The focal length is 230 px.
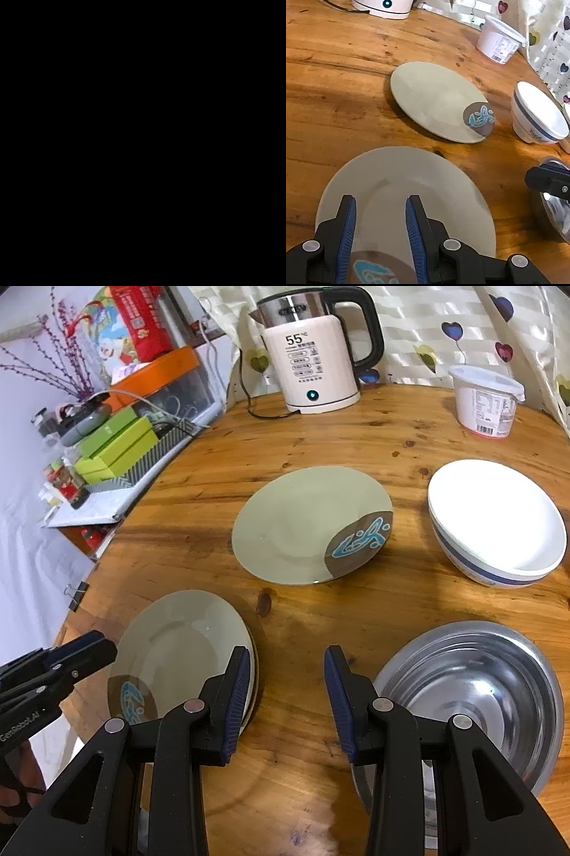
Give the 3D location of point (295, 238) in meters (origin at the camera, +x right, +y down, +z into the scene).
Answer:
(-0.096, 0.074, 0.137)

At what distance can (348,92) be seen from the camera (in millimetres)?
253

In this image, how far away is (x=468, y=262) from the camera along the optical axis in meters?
0.07

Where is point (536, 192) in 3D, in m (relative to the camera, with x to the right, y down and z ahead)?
(0.136, 0.059, 0.252)

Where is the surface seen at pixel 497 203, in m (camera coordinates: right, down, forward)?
(0.082, 0.069, 0.244)

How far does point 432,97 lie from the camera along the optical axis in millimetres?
299

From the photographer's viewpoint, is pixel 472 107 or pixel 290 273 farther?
pixel 472 107

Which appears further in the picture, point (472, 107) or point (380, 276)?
point (472, 107)

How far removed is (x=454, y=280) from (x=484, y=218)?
139 millimetres

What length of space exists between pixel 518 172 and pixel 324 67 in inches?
11.69

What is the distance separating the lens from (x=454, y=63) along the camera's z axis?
0.41 meters

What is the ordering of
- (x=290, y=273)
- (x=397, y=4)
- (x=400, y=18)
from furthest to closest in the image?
(x=400, y=18) → (x=397, y=4) → (x=290, y=273)

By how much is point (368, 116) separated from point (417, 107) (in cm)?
6.1

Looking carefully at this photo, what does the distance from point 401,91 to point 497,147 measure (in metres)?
0.15

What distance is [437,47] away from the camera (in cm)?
43.6

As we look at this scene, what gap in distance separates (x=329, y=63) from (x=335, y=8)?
0.767 ft

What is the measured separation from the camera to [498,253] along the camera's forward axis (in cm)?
20.5

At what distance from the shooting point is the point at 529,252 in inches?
8.71

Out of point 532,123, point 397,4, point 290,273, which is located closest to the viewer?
point 290,273

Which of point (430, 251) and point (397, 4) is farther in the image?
point (397, 4)

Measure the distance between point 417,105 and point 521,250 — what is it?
20.9 cm

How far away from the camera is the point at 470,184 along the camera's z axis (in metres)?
0.21

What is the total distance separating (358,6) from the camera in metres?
0.43
